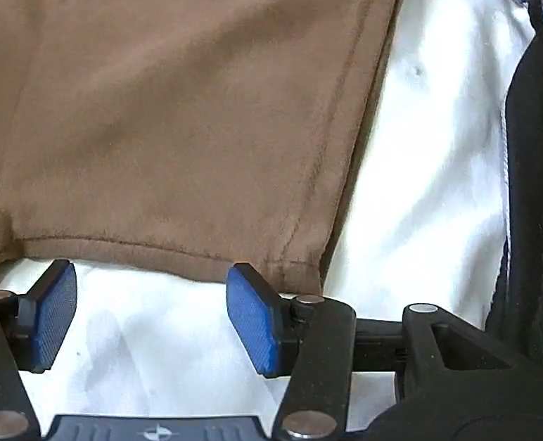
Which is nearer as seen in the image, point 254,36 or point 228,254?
point 228,254

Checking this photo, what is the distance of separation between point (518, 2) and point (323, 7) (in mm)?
123

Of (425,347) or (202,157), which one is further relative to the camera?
(202,157)

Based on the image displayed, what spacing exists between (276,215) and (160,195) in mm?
44

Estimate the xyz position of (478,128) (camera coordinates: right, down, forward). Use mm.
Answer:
(87, -35, 203)

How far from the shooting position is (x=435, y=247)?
179 millimetres

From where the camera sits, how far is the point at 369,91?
8.32 inches

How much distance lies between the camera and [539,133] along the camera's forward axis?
0.558ft

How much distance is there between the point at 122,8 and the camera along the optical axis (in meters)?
0.247

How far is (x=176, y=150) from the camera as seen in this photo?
0.201 metres

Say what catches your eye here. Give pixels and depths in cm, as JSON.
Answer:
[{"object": "brown T-shirt", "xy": [166, 95], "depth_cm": 21.4}]

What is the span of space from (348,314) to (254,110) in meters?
0.128

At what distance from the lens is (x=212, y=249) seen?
0.586 feet

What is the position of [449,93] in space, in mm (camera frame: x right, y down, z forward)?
(77, -50, 209)

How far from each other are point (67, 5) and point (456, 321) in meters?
0.256

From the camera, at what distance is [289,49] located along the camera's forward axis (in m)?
0.221

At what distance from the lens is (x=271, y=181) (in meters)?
0.192

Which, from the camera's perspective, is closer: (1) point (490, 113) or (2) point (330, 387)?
(2) point (330, 387)
